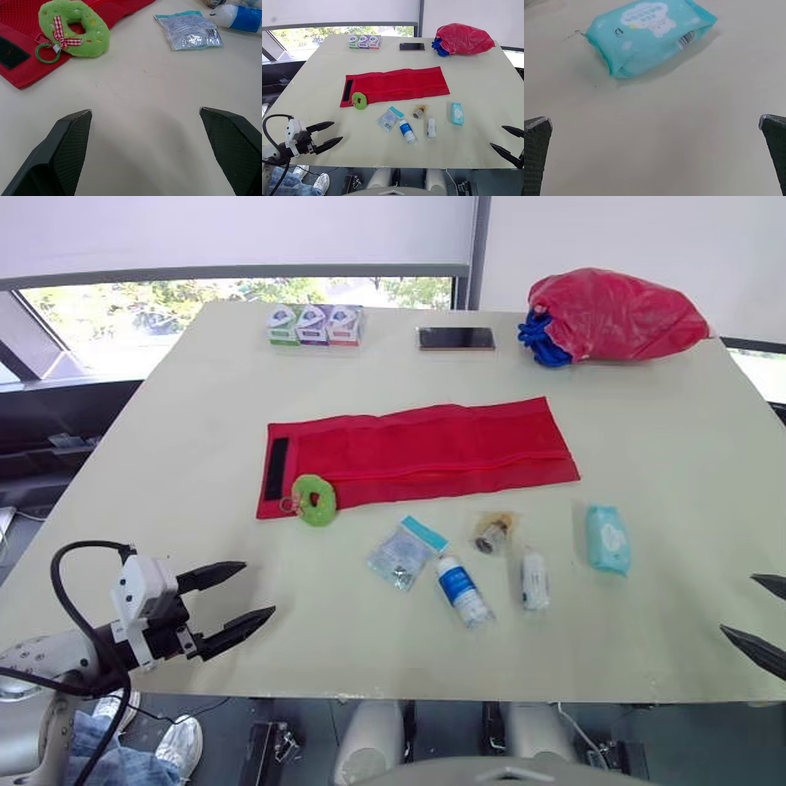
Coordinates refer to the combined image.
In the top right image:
(1) gripper aperture needed for the tissue pack at pixel column 650, row 29?
Solution: 0.048 m
(2) Estimate the camera's range to the tissue pack at pixel column 650, row 29.
Solution: 0.211 m
